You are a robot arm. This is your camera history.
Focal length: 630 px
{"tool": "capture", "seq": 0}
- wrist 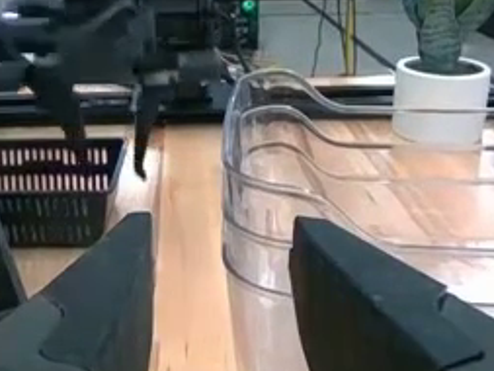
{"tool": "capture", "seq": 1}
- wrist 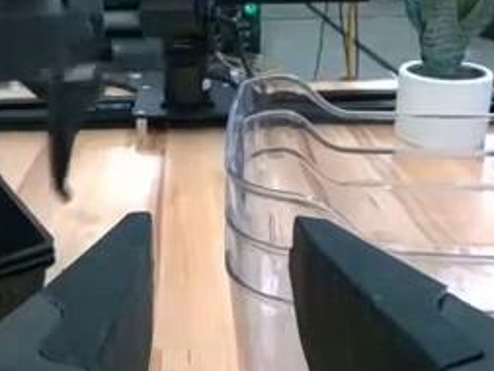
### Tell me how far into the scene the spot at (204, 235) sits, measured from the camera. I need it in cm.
51.4 centimeters

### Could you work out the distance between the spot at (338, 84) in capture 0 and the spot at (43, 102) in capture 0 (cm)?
46.3 centimeters

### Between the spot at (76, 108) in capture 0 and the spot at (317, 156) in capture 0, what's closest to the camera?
The spot at (76, 108) in capture 0

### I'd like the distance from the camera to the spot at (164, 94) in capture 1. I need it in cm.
75.7 centimeters

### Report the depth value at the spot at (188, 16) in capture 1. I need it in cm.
65.8 centimeters

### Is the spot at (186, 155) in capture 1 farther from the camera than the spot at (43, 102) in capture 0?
Yes

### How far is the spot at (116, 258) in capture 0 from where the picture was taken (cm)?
8.5 centimeters

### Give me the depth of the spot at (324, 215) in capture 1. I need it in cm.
54.6 centimeters

